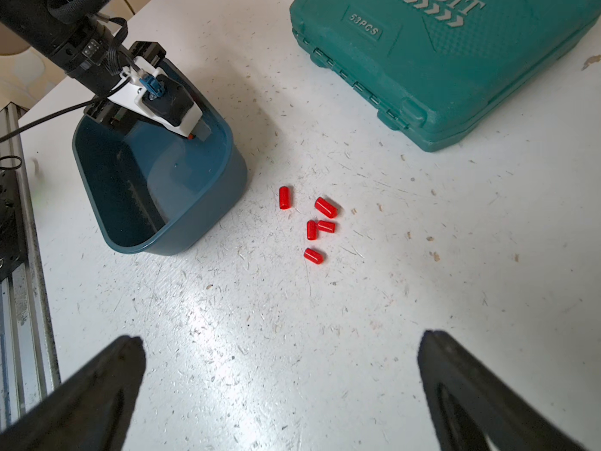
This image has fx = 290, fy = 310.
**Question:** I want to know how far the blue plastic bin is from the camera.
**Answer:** 38.2 centimeters.

